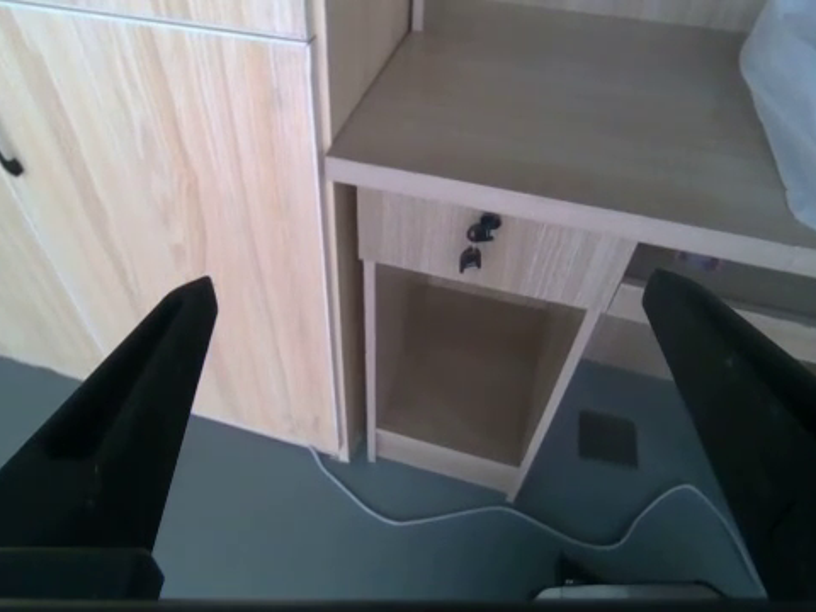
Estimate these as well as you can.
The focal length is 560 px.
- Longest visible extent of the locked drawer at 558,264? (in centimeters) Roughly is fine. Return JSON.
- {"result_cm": 29}
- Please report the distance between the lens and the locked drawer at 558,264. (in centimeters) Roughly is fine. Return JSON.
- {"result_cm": 59}
